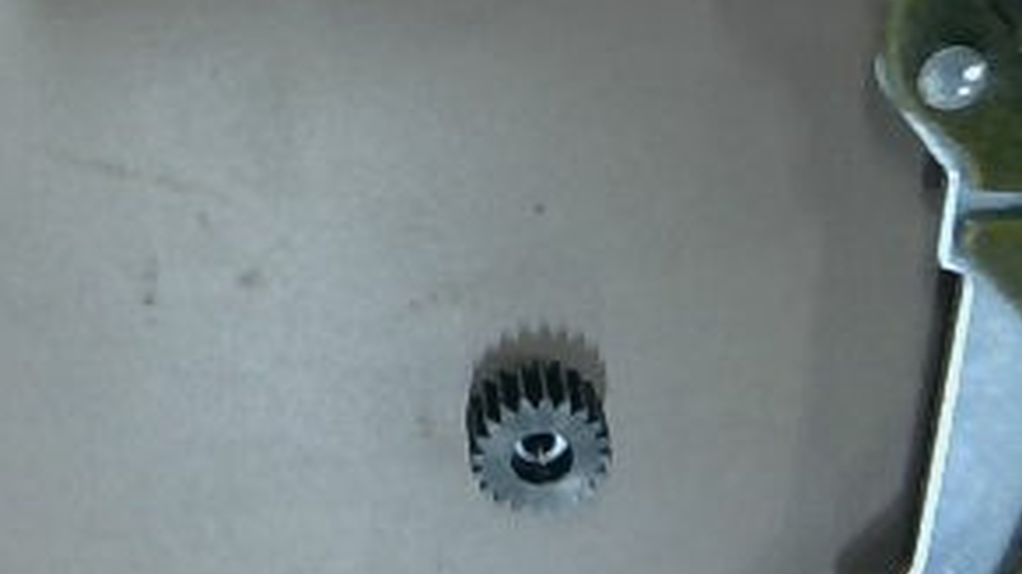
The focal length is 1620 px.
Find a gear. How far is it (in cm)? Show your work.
Pixel: (537, 411)
Edge pixels: (537, 358), (537, 509)
Size in the image = 509 − 358 = 151 px
Physical size ≈ 2.3 cm
Depth = focal length × physical size ÷ size in the image = 1620 × 2.3 ÷ 151 = 24.7 cm
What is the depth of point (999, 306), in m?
0.24
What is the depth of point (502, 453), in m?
0.24
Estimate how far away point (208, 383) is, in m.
0.25
